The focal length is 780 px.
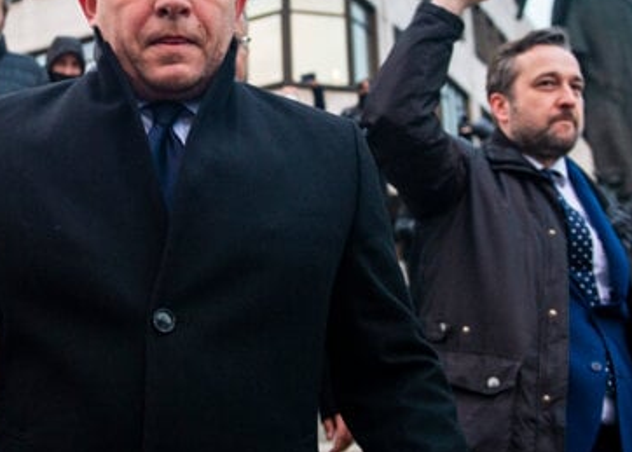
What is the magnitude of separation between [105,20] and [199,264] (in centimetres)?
59

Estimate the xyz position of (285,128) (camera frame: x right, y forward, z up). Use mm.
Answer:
(-64, 1614, 204)

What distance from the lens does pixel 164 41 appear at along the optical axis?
4.99 feet

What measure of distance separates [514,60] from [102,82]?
1.94m

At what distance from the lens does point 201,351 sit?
1315 mm

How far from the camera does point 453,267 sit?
8.65 feet

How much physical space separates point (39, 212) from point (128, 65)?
1.26 feet

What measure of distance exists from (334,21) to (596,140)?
1015cm

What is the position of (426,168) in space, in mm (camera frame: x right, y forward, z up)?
(367, 2635, 194)

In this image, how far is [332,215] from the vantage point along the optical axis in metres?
1.52

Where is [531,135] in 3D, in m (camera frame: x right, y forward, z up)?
(0.78, 2.90, 0.33)

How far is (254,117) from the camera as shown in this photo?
1.59m

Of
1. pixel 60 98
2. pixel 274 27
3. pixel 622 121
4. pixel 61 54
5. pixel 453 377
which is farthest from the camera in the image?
pixel 274 27

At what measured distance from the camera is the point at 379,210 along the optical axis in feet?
5.38

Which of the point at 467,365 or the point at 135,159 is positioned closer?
the point at 135,159

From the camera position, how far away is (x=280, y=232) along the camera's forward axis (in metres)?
1.42

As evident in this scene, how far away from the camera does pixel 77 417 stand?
1.28m

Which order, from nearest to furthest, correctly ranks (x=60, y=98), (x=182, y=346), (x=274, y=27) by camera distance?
(x=182, y=346), (x=60, y=98), (x=274, y=27)

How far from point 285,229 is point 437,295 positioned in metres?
1.31

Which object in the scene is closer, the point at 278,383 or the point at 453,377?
the point at 278,383

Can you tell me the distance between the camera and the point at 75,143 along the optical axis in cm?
144

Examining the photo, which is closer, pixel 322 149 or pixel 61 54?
pixel 322 149

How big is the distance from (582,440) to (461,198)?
0.85 metres
